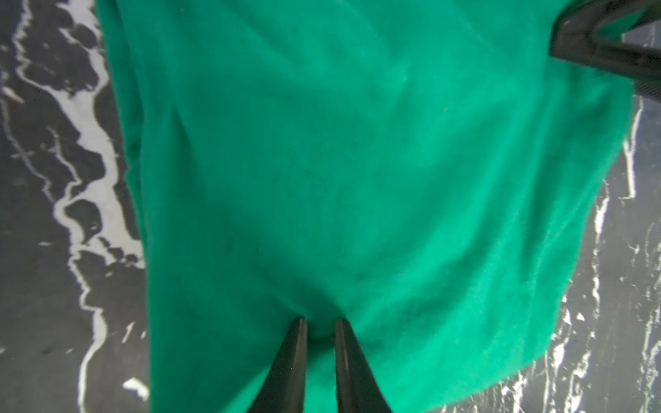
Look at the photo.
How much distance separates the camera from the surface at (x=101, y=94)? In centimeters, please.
8.0
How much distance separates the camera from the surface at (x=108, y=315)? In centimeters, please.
8.7
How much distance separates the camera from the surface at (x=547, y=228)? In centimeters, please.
11.4
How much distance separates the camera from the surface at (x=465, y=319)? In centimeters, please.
11.4
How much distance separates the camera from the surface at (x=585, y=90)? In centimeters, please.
10.5
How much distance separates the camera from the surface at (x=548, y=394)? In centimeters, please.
18.3
